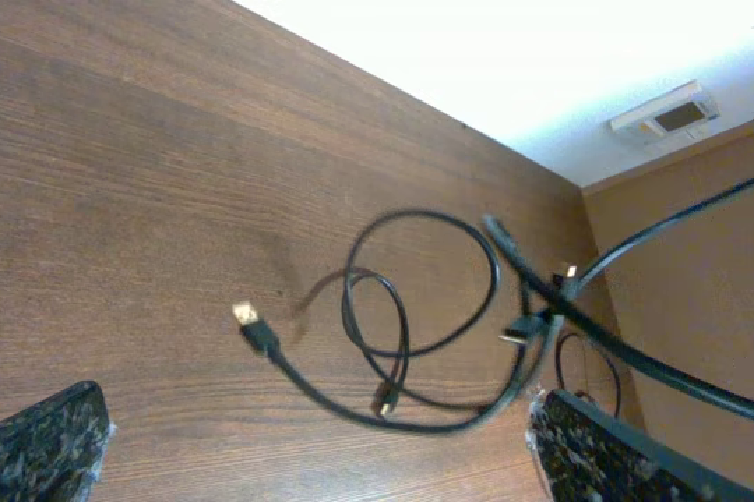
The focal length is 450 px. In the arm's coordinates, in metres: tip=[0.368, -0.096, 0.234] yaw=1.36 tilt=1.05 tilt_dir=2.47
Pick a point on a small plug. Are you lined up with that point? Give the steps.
Small plug: at (388, 395)
Spot straight below the gripper: (81, 440)
Error right in the image ≈ 0.267 m
Error up in the image ≈ 0.050 m
Image right, in the arm's axes = (cos(yaw), sin(yaw)) = (cos(1.36), sin(1.36)) = (0.209, 0.978)
Image up, in the arm's axes = (-sin(yaw), cos(yaw)) = (-0.978, 0.209)
Move = error right × image right + error up × image up = 0.267 × (0.209, 0.978) + 0.050 × (-0.978, 0.209) = (0.007, 0.272) m
Target = tip + move = (0.368, -0.096) + (0.007, 0.272) = (0.375, 0.176) m
Distance to move = √(0.007² + 0.272²) = 0.272 m
Lined up (within 0.02 m)? 0.272 ≥ 0.02, so no
